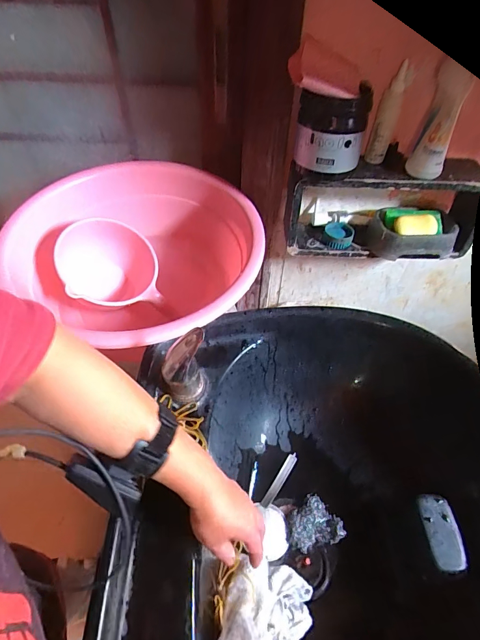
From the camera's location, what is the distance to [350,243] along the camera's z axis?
2.442 ft

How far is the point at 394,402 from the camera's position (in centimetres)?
58.9

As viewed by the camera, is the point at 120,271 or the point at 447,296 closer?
the point at 120,271

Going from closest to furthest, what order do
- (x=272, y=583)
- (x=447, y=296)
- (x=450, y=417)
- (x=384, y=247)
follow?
(x=272, y=583) → (x=450, y=417) → (x=384, y=247) → (x=447, y=296)

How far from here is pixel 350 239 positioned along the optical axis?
740 millimetres

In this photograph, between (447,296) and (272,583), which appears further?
(447,296)

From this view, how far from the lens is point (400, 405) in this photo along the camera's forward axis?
1.920 feet

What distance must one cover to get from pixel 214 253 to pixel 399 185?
0.397 m

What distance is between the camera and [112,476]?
33.4 cm

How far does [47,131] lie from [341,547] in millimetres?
956

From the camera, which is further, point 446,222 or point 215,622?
point 446,222

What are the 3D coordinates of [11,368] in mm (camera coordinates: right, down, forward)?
(-147, 31, 236)

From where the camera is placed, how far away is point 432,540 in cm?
47.9

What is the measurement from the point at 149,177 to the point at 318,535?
74.0cm

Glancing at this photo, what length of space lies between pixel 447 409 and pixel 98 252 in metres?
0.693

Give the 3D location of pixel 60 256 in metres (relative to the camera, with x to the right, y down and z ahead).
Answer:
(-0.357, -0.126, 0.735)

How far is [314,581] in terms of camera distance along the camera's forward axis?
20.17 inches

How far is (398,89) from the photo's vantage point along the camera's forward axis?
0.603 meters

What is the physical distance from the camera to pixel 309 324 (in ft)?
1.934

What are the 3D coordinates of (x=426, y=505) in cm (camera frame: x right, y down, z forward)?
(25.4, 25.1, 50.1)

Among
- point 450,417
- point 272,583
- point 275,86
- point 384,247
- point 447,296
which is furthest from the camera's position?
point 447,296

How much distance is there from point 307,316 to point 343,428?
0.667 feet

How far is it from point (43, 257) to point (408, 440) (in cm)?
74.0
